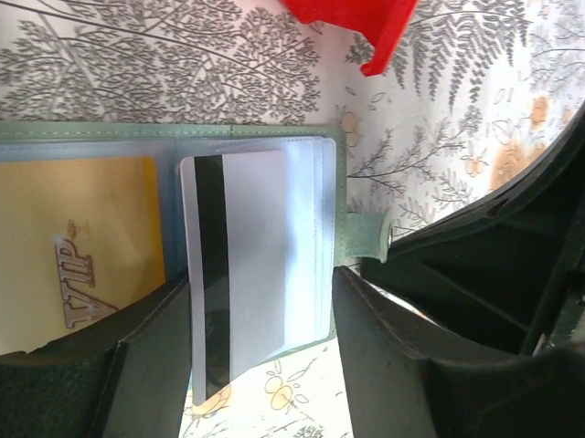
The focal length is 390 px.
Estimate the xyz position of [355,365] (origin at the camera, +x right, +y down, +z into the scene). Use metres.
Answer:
(0.018, 0.042, 0.113)

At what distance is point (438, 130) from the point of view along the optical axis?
0.735 ft

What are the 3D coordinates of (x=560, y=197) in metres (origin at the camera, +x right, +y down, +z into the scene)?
(0.081, -0.006, 0.122)

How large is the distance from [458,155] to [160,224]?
18.2cm

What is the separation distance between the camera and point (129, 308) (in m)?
0.097

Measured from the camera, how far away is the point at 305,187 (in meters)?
0.170

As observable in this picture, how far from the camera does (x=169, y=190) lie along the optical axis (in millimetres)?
139

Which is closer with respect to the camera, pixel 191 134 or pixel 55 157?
pixel 55 157

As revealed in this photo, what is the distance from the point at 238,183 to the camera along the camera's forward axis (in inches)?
5.48

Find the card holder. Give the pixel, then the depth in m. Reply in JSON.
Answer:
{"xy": [67, 132], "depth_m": 0.119}

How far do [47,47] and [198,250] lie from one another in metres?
0.076

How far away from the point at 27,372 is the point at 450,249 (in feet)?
0.492

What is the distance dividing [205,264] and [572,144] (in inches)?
4.57

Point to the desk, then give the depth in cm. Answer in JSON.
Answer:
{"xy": [159, 65], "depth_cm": 13.2}

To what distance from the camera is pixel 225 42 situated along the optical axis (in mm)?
144

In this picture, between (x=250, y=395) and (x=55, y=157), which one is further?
(x=250, y=395)

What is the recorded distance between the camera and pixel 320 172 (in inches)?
6.90

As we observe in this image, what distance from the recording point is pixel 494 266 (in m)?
0.149

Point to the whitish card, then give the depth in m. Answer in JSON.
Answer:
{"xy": [250, 246], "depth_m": 0.150}

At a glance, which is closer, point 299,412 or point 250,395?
point 250,395
